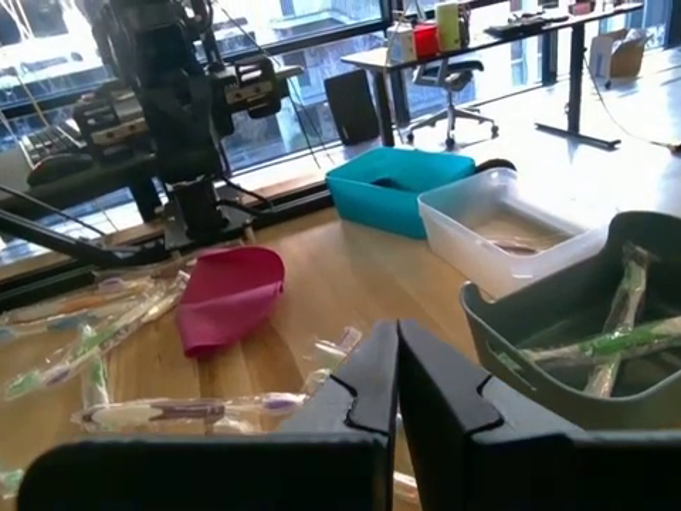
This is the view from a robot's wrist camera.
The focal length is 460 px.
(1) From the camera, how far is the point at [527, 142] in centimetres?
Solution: 312.5 cm
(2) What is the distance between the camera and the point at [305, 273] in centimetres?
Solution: 56.0 cm
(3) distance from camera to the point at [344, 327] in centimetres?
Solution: 45.3 cm
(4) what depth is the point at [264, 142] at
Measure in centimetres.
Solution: 373.9 cm
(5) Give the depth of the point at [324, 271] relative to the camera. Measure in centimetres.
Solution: 55.4 cm
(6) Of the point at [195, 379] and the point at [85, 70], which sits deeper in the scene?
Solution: The point at [85, 70]
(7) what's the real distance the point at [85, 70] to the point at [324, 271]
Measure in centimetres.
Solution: 334.8 cm
